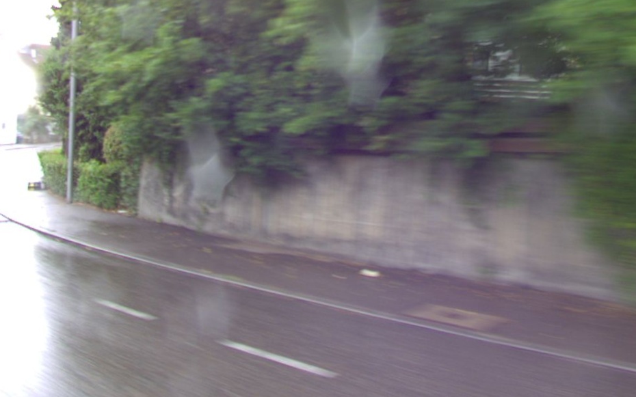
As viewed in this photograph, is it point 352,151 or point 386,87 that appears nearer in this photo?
point 386,87

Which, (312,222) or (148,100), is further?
(148,100)

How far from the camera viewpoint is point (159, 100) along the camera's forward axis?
34.7ft

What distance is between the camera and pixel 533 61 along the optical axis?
7.17 metres

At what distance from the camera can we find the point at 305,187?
31.1 feet

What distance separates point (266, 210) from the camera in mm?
10209

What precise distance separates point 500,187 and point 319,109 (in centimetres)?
236

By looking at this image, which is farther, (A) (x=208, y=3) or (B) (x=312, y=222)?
(A) (x=208, y=3)

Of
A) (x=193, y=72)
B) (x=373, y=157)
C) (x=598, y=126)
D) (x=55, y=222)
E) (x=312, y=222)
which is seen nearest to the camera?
(x=598, y=126)

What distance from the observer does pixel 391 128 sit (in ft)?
25.6

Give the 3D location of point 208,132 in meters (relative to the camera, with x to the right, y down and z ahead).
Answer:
(-1.80, -1.06, 11.04)

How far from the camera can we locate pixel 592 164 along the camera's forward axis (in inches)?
261

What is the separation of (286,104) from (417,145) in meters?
2.02

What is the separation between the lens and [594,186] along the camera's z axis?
6398 mm

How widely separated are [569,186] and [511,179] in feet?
1.92

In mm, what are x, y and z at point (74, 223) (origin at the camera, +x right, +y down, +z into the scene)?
(-4204, 413, 11583)

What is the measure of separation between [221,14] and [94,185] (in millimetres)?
7139

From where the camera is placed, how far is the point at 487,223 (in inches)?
296

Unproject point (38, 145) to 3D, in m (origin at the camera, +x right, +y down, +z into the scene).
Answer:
(-11.32, -2.09, 26.84)

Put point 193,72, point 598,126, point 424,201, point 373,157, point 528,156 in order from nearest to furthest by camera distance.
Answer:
1. point 598,126
2. point 528,156
3. point 424,201
4. point 373,157
5. point 193,72

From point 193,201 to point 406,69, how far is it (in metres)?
4.78

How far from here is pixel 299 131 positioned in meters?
9.55

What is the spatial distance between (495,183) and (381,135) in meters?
1.64
